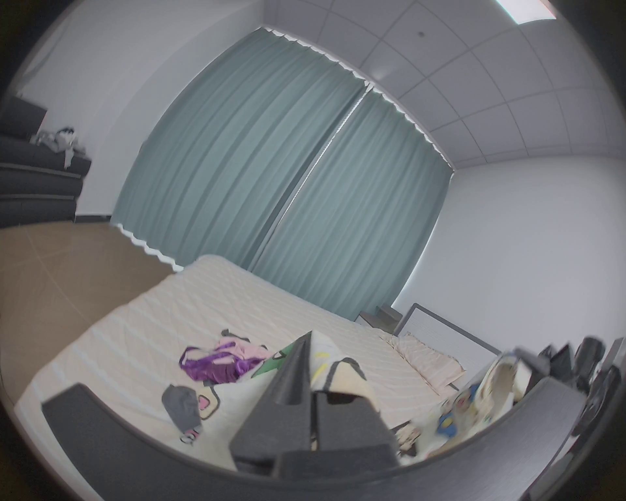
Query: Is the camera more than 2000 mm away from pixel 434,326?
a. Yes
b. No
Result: b.
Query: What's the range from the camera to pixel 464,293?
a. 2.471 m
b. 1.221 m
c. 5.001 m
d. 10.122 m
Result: b.
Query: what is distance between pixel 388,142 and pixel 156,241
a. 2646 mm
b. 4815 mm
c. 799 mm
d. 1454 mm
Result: a.
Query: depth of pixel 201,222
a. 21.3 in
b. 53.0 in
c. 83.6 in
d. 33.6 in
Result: b.
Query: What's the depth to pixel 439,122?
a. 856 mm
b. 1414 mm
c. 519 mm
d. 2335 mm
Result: b.
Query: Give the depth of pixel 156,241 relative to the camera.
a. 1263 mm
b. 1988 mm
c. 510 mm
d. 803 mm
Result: a.
